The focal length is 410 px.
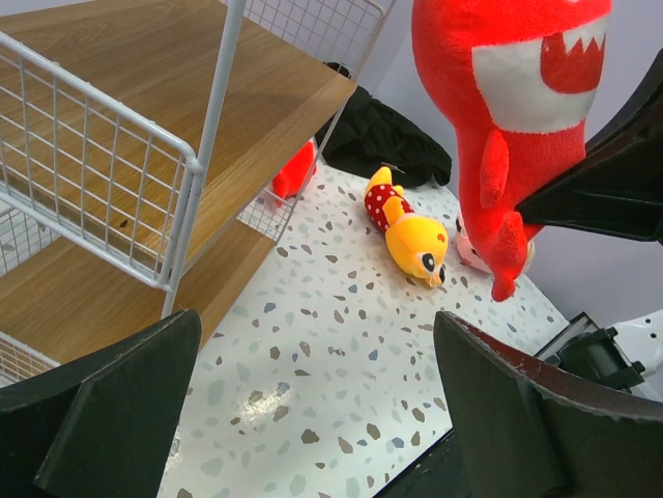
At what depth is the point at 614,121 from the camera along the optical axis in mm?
243

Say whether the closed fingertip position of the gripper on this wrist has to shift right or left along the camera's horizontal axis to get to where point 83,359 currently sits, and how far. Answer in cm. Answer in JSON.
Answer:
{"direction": "left", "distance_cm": 5.3}

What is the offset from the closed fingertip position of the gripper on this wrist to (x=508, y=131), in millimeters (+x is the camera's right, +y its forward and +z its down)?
(100, 68, -90)

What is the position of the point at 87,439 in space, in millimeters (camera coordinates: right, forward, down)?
(-50, 80, 38)

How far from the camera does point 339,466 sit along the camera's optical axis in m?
0.407

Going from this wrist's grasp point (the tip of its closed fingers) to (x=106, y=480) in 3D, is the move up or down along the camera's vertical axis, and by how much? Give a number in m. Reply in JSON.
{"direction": "down", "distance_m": 0.025}

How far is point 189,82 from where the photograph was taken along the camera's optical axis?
0.278 metres

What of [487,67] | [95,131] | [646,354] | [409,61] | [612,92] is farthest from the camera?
[409,61]

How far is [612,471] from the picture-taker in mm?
56

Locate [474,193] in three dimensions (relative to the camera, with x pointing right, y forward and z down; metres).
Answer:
(0.081, 0.238, -0.035)

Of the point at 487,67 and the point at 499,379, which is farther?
the point at 487,67

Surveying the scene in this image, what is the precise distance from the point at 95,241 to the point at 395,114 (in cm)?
84.3

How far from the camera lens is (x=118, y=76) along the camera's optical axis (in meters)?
0.251

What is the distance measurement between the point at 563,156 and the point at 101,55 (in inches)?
11.56

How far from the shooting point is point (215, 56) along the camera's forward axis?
1.035 ft

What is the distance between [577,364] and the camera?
19.90 inches

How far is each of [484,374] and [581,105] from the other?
0.594ft

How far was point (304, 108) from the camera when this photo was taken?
318mm

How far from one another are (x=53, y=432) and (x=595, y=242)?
2.878 ft

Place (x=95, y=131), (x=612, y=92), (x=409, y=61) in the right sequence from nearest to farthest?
1. (x=95, y=131)
2. (x=612, y=92)
3. (x=409, y=61)

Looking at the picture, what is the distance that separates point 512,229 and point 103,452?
218mm

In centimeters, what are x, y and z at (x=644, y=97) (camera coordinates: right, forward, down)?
(17.5, 22.8, -8.9)

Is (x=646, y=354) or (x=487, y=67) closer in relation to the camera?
(x=487, y=67)

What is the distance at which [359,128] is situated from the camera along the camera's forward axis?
32.26 inches

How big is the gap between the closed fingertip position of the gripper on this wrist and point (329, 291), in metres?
0.409

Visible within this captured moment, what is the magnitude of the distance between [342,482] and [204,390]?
0.539 ft

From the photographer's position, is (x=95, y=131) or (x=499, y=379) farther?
(x=95, y=131)
